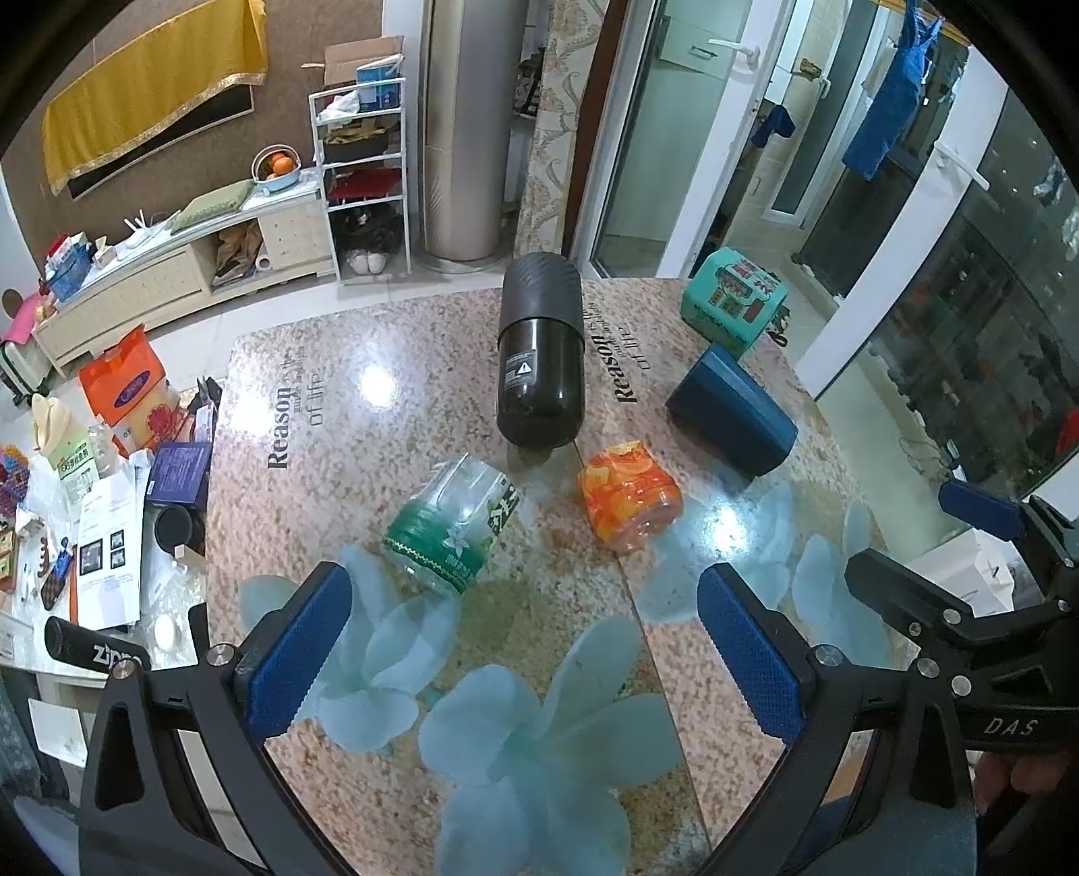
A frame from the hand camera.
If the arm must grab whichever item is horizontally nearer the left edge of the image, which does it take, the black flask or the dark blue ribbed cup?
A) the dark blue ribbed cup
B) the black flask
B) the black flask
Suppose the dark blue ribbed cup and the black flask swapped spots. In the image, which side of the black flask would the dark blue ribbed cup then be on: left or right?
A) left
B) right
A) left
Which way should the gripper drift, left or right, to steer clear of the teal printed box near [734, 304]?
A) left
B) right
A) left
